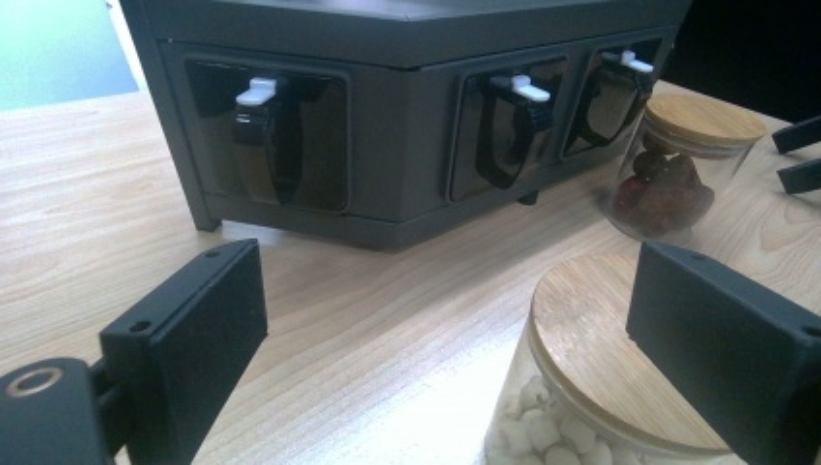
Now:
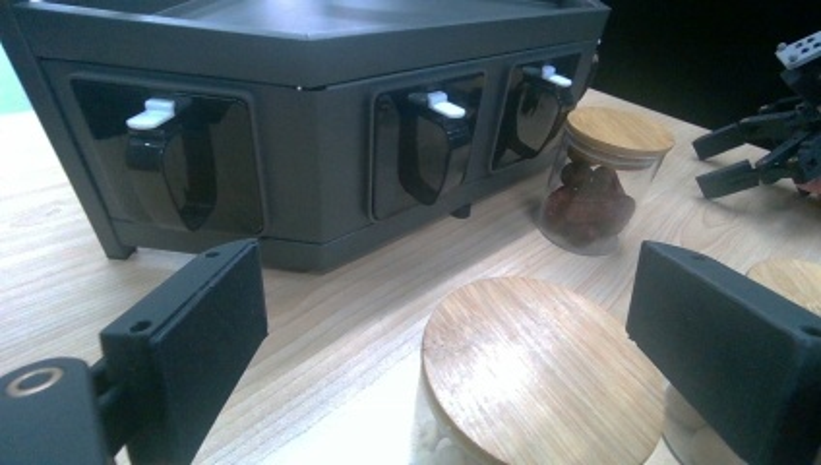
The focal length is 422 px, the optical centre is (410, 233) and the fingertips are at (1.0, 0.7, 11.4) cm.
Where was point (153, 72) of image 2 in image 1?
[260, 52]
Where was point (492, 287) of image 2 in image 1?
[593, 263]
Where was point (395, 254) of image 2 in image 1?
[467, 237]
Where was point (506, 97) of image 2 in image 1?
[584, 83]
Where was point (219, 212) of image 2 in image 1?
[305, 188]
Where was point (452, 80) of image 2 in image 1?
[535, 64]
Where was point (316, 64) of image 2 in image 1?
[411, 46]
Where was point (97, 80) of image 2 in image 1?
[208, 60]
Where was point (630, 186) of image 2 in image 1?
[708, 177]
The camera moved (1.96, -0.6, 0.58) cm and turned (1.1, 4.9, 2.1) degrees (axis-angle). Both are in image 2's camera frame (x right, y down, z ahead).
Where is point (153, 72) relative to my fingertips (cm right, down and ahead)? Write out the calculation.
Match in image 1: (260, 52)
Lens distortion: small
Corrected for the turn = (260, 52) rotated by (-1.1, -4.9, -2.1) degrees = (213, 62)
Shift in x = 213 - 153 = 60 px
Pixels from centre = 213 - 410 = -197 px
Depth = (focal length * move right - pixels from centre * move ahead) / shift = (422 * 1.96 - (-197) * 0.58) / 60 = (827.12 - (-114.26)) / 60 = 941.38 / 60 = 15.7 cm
Right of the camera = (x - centre x) * depth / focal length = (153 - 410) * 15.7 / 422 = -9.6 cm
Down from the camera = (y - centre y) * depth / focal length = (72 - 233) * 15.7 / 422 = -6.0 cm
From the fingertips = (right, down, depth) - fingertips = (-9.6, -6.0, 15.7) - (1.0, 0.7, 11.4) = (-10.6, -6.7, 4.3) cm
Between the fingers? no
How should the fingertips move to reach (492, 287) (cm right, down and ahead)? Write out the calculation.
Match in image 1: (593, 263)
Lens distortion: small
Corrected for the turn = (593, 263) rotated by (-1.1, -4.9, -2.1) degrees = (553, 264)
Shift in x = 553 - 492 = 61 px
Pixels from centre = 553 - 410 = 143 px
Depth = (focal length * move right - pixels from centre * move ahead) / shift = (422 * 1.96 - 143 * 0.58) / 61 = (827.12 - 82.94) / 61 = 744.18 / 61 = 12.2 cm
Right of the camera = (x - centre x) * depth / focal length = (492 - 410) * 12.2 / 422 = 2.4 cm
Down from the camera = (y - centre y) * depth / focal length = (287 - 233) * 12.2 / 422 = 1.6 cm
From the fingertips = (right, down, depth) - fingertips = (2.4, 1.6, 12.2) - (1.0, 0.7, 11.4) = (1.4, 0.9, 0.8) cm
Between the fingers? maybe
